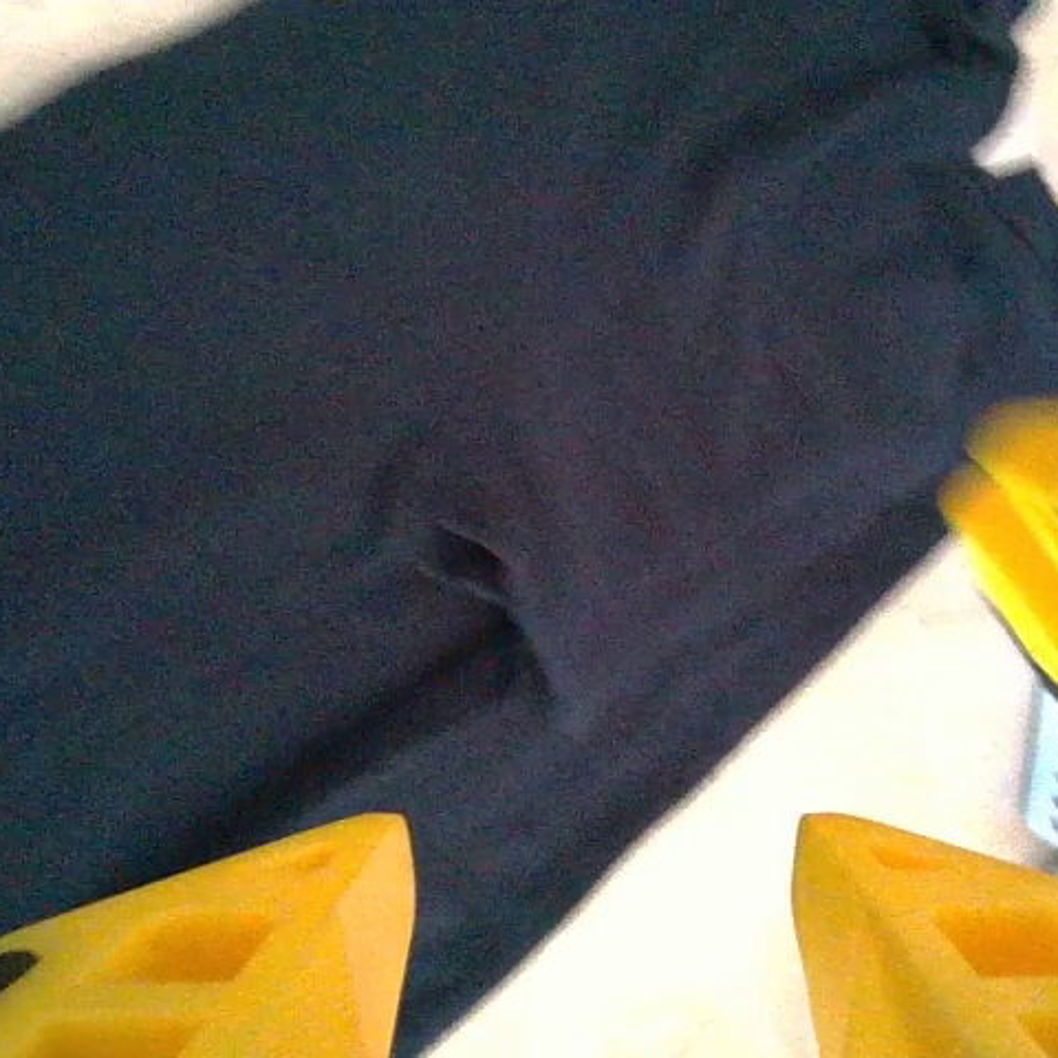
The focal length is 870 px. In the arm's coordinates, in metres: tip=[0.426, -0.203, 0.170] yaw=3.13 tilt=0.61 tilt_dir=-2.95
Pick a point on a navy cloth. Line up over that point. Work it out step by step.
Navy cloth: at (435, 397)
Spot straight below the gripper: (254, 519)
Error right in the image ≈ 0.048 m
Error up in the image ≈ 0.024 m
Image right, in the arm's axes = (cos(yaw), sin(yaw)) = (cos(3.13), sin(3.13)) = (-1.000, 0.012)
Image up, in the arm's axes = (-sin(yaw), cos(yaw)) = (-0.012, -1.000)
Move = error right × image right + error up × image up = 0.048 × (-1.000, 0.012) + 0.024 × (-0.012, -1.000) = (-0.048, -0.023) m
Target = tip + move = (0.426, -0.203) + (-0.048, -0.023) = (0.378, -0.226) m
Distance to move = √((-0.048)² + (-0.023)²) = 0.053 m
Already lined up (within 0.02 m)? 0.053 ≥ 0.02, so no
